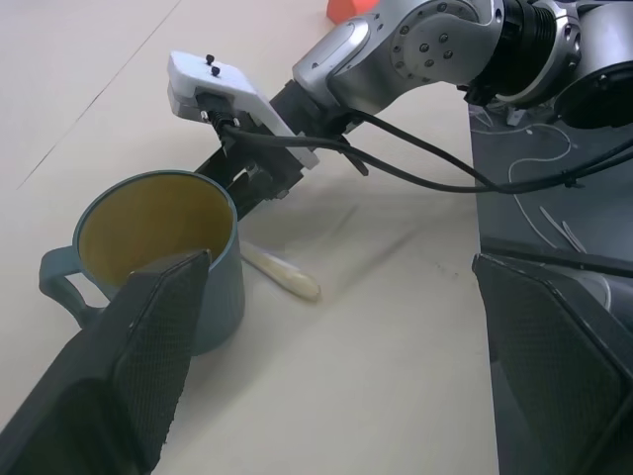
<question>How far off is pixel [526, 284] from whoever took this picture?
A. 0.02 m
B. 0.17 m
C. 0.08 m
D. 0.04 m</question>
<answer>C</answer>
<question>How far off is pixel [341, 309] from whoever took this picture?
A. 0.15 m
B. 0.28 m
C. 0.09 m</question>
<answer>B</answer>
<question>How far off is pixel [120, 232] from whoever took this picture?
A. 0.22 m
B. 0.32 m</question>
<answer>A</answer>
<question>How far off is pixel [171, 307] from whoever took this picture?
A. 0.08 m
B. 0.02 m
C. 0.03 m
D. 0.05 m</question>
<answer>A</answer>
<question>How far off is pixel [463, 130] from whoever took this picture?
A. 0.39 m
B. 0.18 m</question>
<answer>A</answer>
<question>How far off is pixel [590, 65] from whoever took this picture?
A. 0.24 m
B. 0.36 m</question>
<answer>A</answer>
